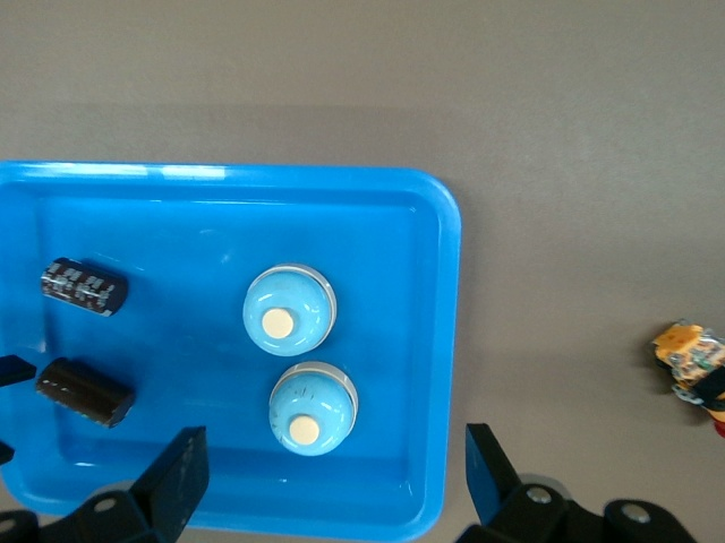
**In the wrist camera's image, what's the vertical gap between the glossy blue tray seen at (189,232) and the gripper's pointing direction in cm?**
up 7.1cm

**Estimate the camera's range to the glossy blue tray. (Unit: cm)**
~31.5cm

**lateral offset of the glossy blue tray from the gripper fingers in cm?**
left 11.4cm

